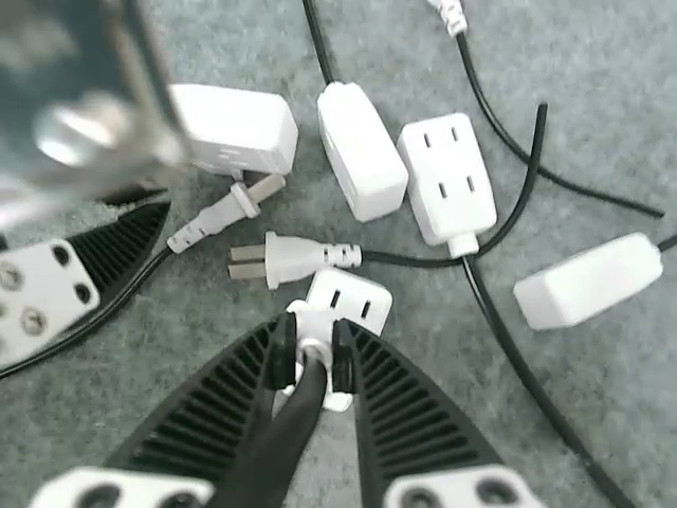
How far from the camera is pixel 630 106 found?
0.228 meters

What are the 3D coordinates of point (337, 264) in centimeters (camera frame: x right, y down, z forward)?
(-0.5, 0.4, 19.3)

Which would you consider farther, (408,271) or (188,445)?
(408,271)

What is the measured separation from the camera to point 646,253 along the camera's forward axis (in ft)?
0.606

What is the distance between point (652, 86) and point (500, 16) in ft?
0.264

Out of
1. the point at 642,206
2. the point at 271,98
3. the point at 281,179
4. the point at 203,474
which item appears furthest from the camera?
the point at 642,206

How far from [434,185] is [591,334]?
9.4 centimetres

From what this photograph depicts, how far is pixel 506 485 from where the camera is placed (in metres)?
0.075

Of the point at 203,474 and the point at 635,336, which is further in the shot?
the point at 635,336

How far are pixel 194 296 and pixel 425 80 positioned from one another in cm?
14.3

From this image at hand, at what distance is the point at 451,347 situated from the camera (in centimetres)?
20.1

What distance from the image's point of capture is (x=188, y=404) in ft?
0.295

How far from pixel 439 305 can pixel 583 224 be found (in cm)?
7.6

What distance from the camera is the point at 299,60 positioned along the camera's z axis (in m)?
0.222

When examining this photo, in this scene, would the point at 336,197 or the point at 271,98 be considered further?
the point at 336,197

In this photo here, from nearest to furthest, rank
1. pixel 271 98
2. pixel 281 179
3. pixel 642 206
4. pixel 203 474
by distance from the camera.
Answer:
pixel 203 474, pixel 271 98, pixel 281 179, pixel 642 206

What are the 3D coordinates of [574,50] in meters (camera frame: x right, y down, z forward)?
(0.109, -0.099, 0.232)

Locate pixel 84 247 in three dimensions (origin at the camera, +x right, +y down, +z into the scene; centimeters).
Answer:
(-7.6, -0.2, 13.7)

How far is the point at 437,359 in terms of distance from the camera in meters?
0.199

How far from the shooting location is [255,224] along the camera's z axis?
8.10 inches

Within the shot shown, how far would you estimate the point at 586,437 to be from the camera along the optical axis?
19.7 centimetres

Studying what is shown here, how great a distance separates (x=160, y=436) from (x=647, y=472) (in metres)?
0.201

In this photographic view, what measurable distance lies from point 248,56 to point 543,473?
0.221 meters
